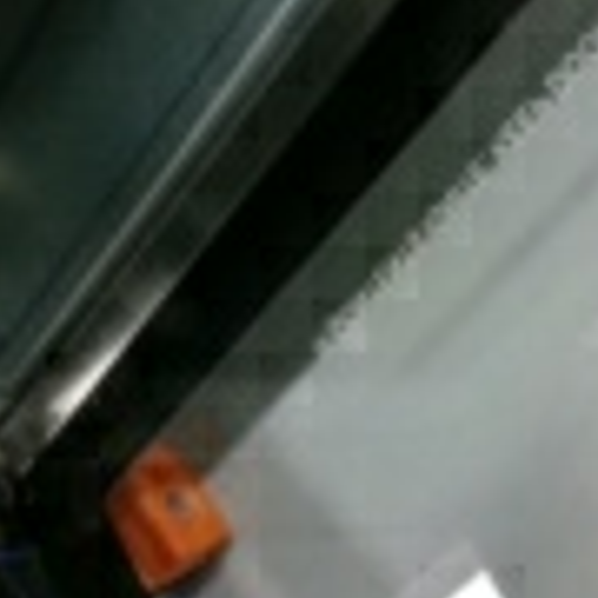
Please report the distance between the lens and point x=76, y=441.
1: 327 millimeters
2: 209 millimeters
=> 2
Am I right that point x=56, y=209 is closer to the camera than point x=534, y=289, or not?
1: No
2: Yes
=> 1
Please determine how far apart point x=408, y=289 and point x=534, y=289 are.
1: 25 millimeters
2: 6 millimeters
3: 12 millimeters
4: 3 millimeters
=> 1
